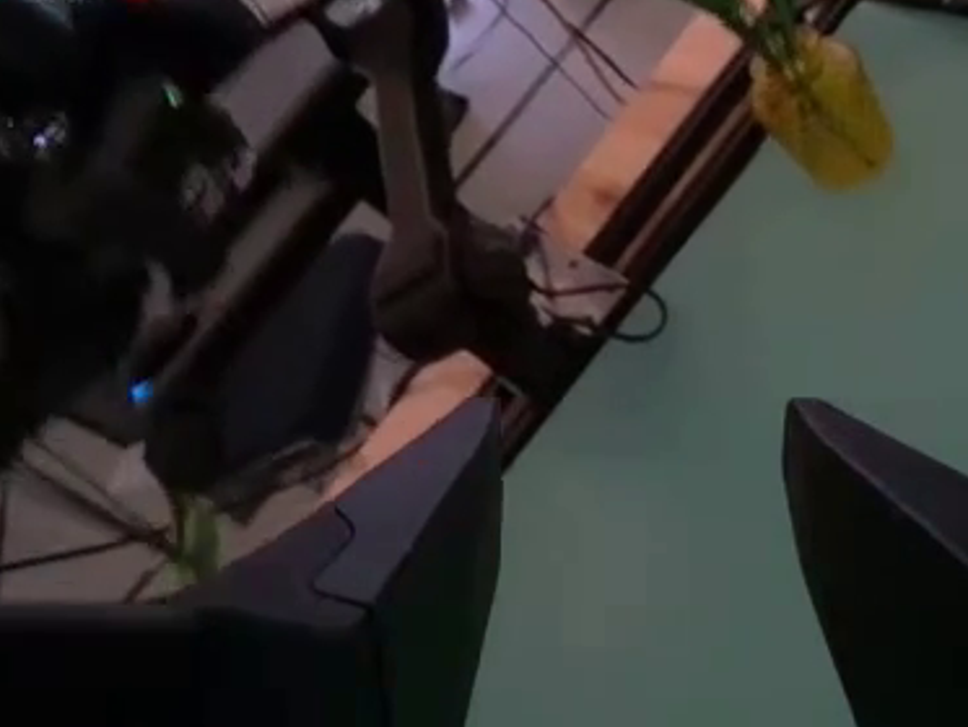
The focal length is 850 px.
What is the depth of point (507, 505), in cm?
59.2
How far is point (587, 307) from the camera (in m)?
0.621
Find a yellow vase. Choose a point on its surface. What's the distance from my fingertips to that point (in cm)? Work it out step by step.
Where the fingertips would meet: at (652, 430), depth ≈ 10.9 cm
Yellow vase: at (818, 112), depth ≈ 52.7 cm
Forward = object depth - fingertip depth = 52.7 - 10.9 = 41.8 cm
Right of the fingertips ≈ 14.4 cm
Down from the fingertips ≈ -12.6 cm
Distance = sqrt(forward^2 + right^2 + down^2) = sqrt(41.8^2 + 14.4^2 + (-12.6)^2) = 46.0 cm
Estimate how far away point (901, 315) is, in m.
0.479
